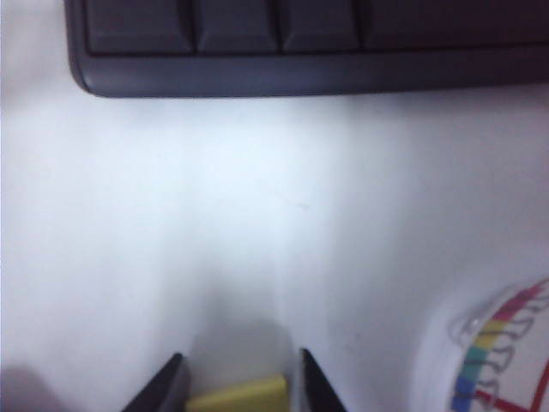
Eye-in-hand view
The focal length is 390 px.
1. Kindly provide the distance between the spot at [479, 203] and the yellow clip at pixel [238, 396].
My estimate is 3.7 inches.
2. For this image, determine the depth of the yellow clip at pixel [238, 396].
Close to 3.8 inches.
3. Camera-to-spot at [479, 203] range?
Roughly 5.0 inches from the viewpoint.
